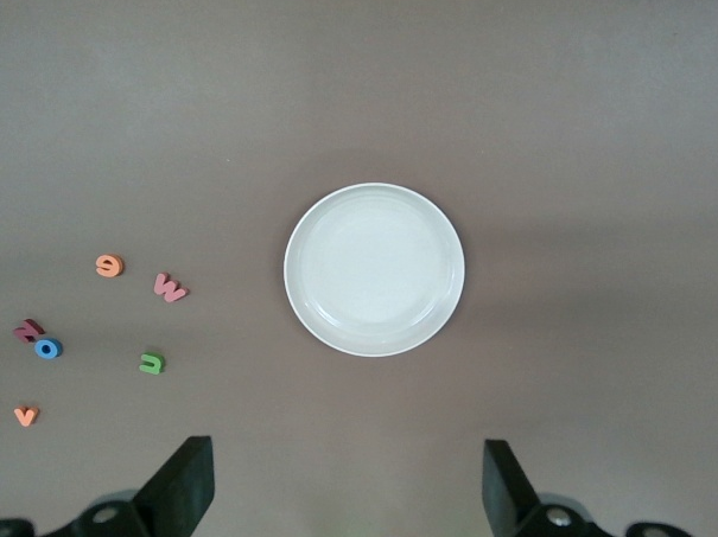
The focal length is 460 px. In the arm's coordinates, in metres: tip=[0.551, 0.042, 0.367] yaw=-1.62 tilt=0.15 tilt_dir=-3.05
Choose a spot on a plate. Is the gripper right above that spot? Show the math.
Plate: pixel (373, 256)
Where the gripper would land: (362, 249)
Offset right in the picture ≈ 0.011 m
Offset up in the picture ≈ -0.008 m
Picture right, in the arm's axes = (cos(yaw), sin(yaw)) = (cos(-1.62), sin(-1.62)) = (-0.049, -0.999)
Picture up, in the arm's axes = (-sin(yaw), cos(yaw)) = (0.999, -0.049)
Move = offset right × picture right + offset up × picture up = 0.011 × (-0.049, -0.999) + (-0.008) × (0.999, -0.049) = (-0.009, -0.011) m
Target = tip + move = (0.551, 0.042) + (-0.009, -0.011) = (0.542, 0.031) m
Distance to move = √((-0.009)² + (-0.011)²) = 0.014 m
Lined up (within 0.02 m)? 0.014 < 0.02, so yes
